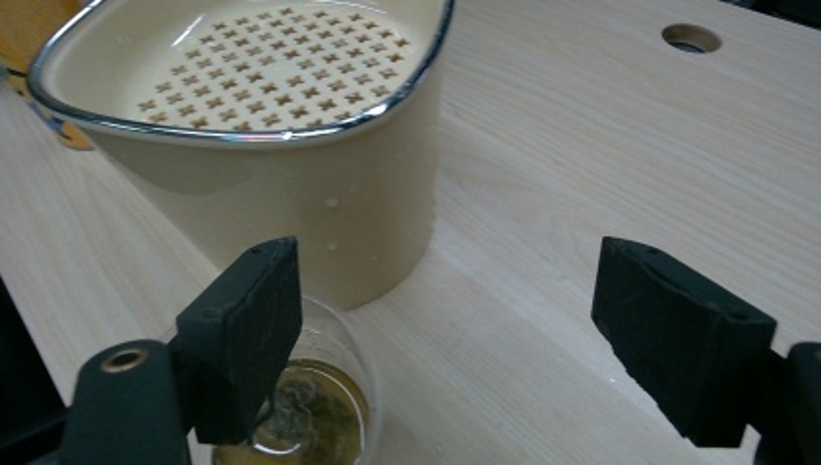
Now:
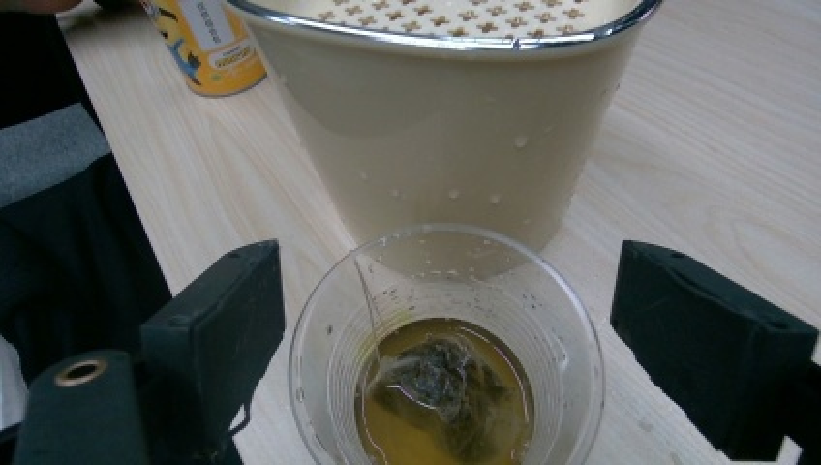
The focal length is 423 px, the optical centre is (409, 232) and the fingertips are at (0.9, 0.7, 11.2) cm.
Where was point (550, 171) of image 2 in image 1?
[377, 218]
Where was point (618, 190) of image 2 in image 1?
[478, 210]
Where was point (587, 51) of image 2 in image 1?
[355, 134]
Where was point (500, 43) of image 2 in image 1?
[277, 135]
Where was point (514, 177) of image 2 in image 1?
[341, 228]
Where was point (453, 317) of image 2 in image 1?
[304, 358]
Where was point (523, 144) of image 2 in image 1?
[335, 204]
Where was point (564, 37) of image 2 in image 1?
[331, 126]
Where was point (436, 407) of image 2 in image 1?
[289, 445]
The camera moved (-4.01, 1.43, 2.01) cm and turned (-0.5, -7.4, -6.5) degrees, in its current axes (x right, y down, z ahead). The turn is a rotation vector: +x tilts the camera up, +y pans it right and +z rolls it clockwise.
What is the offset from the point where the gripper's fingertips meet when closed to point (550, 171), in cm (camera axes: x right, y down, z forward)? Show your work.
Same point in image 1: (377, 218)
Lens distortion: small
With the camera's turn undone = (377, 218) rotated by (0.5, 7.4, 6.5) degrees = (434, 214)
Disparity in x = 434 - 550 = -116 px
Pixels from centre = 434 - 409 = 25 px
Depth = (focal length * move right - pixels from centre * move ahead) / disparity = (423 * (-4.01) - 25 * 2.01) / (-116) = (-1696.23 - 50.25) / (-116) = -1746.48 / (-116) = 15.1 cm
Right of the camera = (x - centre x) * depth / focal length = (550 - 409) * 15.1 / 423 = 5.0 cm
Down from the camera = (y - centre y) * depth / focal length = (171 - 232) * 15.1 / 423 = -2.2 cm
Offset = (right, down, depth) - fingertips = (5.0, -2.2, 15.1) - (0.9, 0.7, 11.2) = (4.1, -2.9, 3.9) cm
Would the fingertips close on that exact spot? no
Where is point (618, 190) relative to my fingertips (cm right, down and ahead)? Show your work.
Same point in image 1: (478, 210)
Lens distortion: small
With the camera's turn undone = (478, 210) rotated by (0.5, 7.4, 6.5) degrees = (538, 217)
Disparity in x = 538 - 618 = -80 px
Pixels from centre = 538 - 409 = 129 px
Depth = (focal length * move right - pixels from centre * move ahead) / disparity = (423 * (-4.01) - 129 * 2.01) / (-80) = (-1696.23 - 259.29) / (-80) = -1955.52 / (-80) = 24.4 cm
Right of the camera = (x - centre x) * depth / focal length = (618 - 409) * 24.4 / 423 = 12.1 cm
Down from the camera = (y - centre y) * depth / focal length = (190 - 232) * 24.4 / 423 = -2.4 cm
Offset = (right, down, depth) - fingertips = (12.1, -2.4, 24.4) - (0.9, 0.7, 11.2) = (11.2, -3.1, 13.2) cm
Would the fingertips close on that exact spot? no
